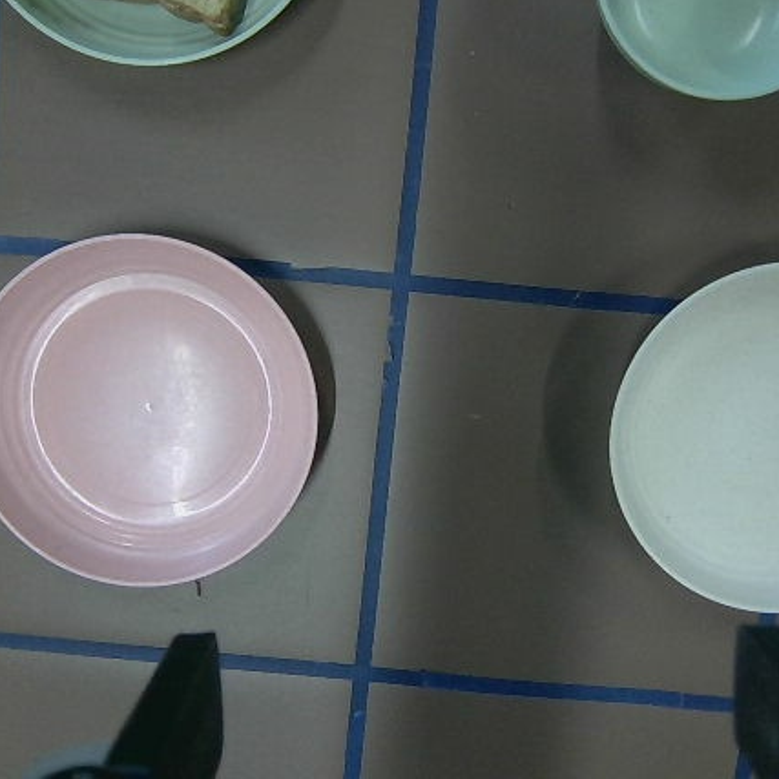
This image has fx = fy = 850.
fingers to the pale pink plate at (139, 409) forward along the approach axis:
33.9 cm.
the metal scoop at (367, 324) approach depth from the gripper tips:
Not found.
